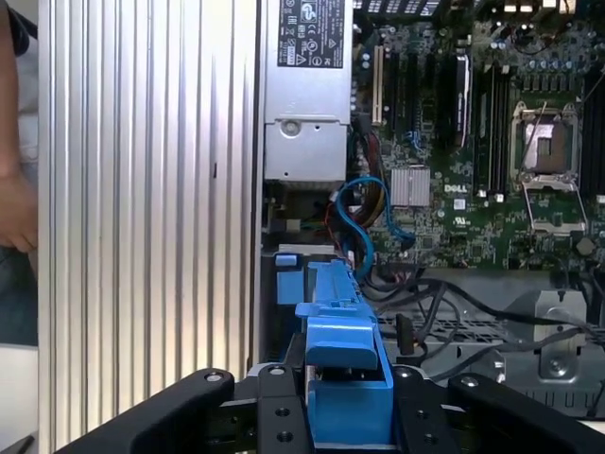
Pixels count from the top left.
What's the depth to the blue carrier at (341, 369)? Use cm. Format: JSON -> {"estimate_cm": 11.1}
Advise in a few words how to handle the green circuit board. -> Hold by edges, avoid static
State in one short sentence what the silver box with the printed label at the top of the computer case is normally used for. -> It supplies electrical power to the computer's parts.
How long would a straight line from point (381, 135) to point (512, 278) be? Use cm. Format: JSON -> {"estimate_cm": 23.2}
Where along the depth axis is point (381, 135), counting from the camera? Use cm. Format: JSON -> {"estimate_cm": 42.6}
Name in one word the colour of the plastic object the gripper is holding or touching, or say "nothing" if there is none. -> Blue
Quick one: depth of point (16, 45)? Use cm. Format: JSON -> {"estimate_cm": 54.7}
